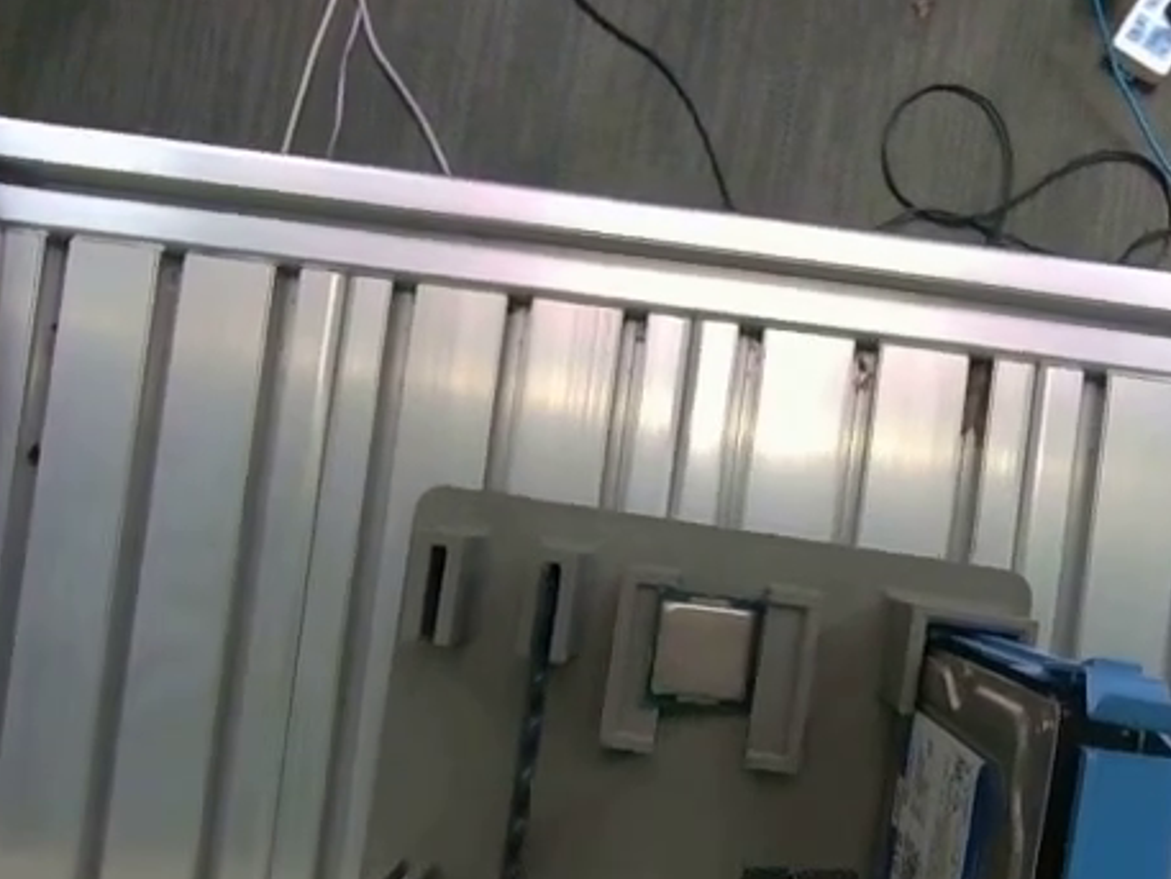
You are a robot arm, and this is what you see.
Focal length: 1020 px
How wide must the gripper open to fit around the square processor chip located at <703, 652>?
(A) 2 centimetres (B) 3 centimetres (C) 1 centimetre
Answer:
B
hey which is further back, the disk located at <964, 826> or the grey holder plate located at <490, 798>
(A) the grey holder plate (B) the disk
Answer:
A
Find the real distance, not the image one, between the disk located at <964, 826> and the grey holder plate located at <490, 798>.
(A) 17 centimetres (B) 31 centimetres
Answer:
A
